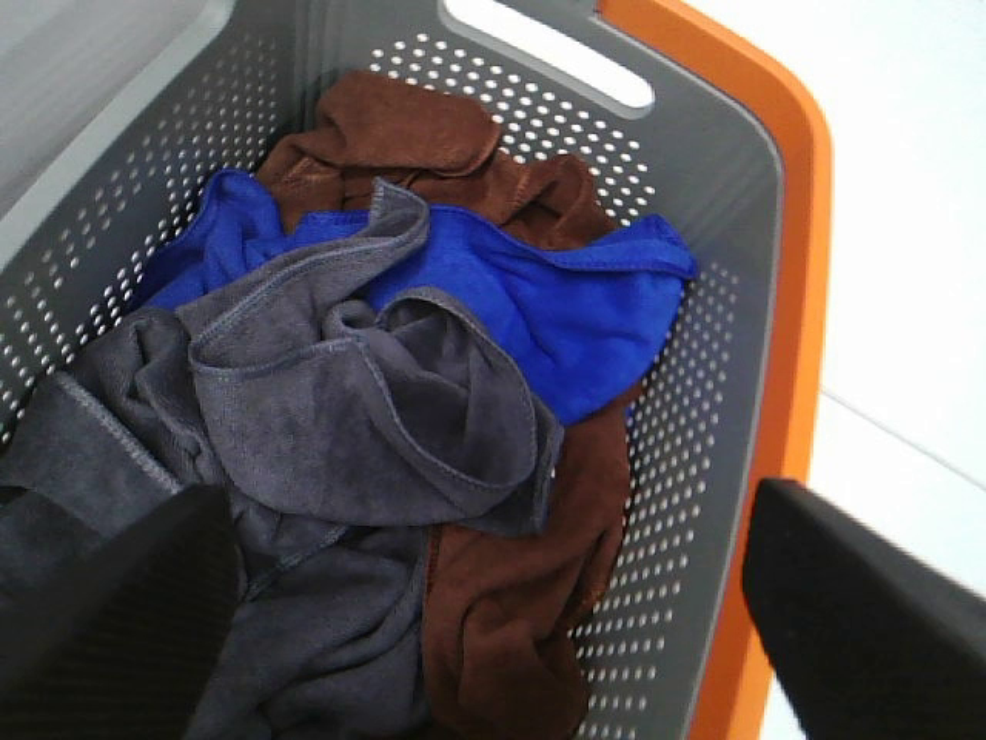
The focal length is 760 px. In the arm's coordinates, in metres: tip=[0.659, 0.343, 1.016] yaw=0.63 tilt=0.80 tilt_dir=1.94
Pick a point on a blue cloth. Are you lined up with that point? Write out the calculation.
Blue cloth: pixel (583, 316)
Spot straight below the gripper: (341, 610)
Offset right in the picture ~ 0.114 m
Offset up in the picture ~ 0.148 m
Picture right, in the arm's axes = (cos(yaw), sin(yaw)) = (cos(0.63), sin(0.63)) = (0.808, 0.589)
Picture up, in the arm's axes = (-sin(yaw), cos(yaw)) = (-0.589, 0.808)
Move = offset right * picture right + offset up * picture up = 0.114 * (0.808, 0.589) + 0.148 * (-0.589, 0.808) = (0.005, 0.187) m
Goal = tip + move = (0.659, 0.343) + (0.005, 0.187) = (0.664, 0.530) m
Distance to move = sqrt(0.005**2 + 0.187**2) = 0.187 m
Lined up (within 0.02 m)? 0.187 >= 0.02, so no
